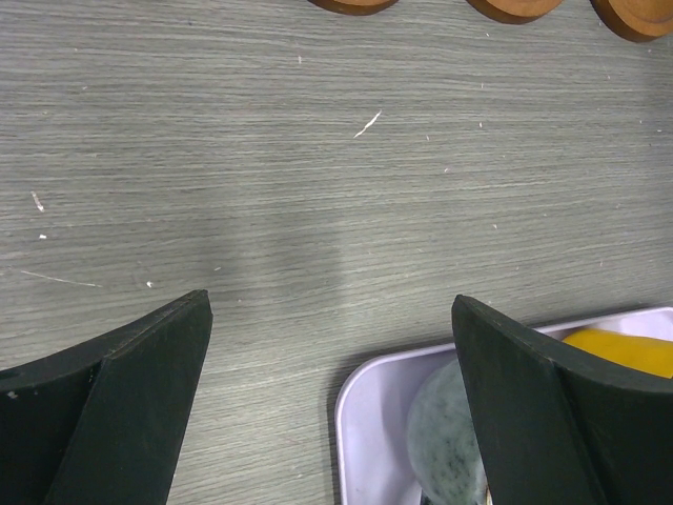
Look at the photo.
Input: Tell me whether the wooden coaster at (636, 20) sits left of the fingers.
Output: No
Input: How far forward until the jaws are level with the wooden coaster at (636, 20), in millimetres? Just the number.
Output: 252
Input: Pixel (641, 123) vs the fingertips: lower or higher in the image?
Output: Higher
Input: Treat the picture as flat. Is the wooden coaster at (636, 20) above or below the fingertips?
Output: Above
